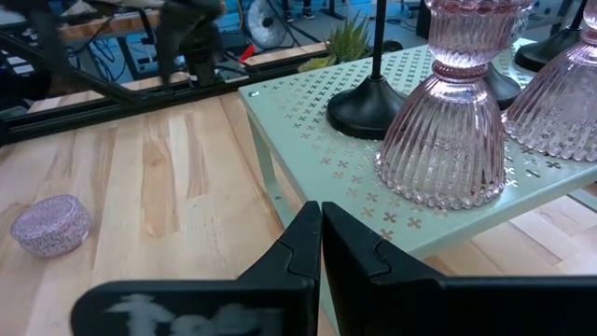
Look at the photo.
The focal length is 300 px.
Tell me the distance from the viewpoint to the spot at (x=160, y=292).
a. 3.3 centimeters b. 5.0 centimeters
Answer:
a. 3.3 centimeters
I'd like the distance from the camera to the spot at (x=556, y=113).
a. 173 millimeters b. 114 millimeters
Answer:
a. 173 millimeters
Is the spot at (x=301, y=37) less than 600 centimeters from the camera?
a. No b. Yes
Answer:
b. Yes
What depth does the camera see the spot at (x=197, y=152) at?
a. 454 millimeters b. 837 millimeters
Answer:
a. 454 millimeters
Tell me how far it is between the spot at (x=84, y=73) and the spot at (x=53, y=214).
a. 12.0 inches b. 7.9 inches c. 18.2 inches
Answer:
a. 12.0 inches
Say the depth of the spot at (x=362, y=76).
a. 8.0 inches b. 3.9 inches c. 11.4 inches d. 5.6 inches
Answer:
c. 11.4 inches
